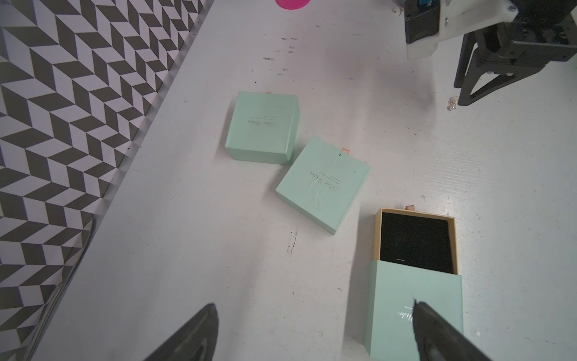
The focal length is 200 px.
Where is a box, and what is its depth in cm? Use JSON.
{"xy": [261, 137], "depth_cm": 27.4}
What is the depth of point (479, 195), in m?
0.269
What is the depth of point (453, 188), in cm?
27.4
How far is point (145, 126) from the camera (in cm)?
35.2
